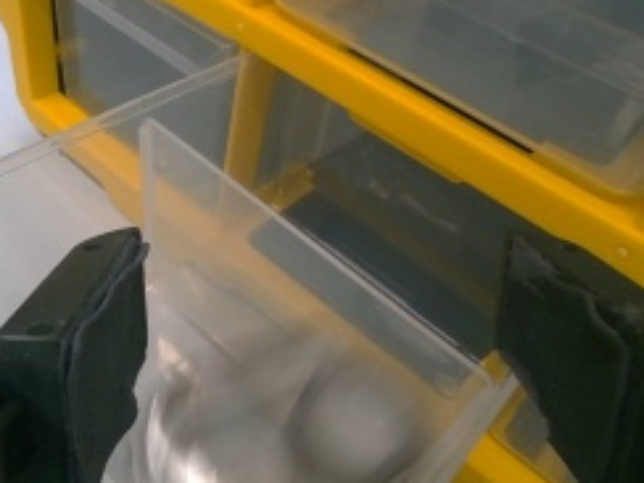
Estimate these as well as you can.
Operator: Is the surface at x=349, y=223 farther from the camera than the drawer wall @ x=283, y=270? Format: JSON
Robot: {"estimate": true}
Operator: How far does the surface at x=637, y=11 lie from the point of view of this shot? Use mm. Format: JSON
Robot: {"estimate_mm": 118}
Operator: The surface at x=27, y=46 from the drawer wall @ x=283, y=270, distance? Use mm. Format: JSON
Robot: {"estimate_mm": 189}
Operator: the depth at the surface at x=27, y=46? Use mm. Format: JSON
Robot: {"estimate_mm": 250}
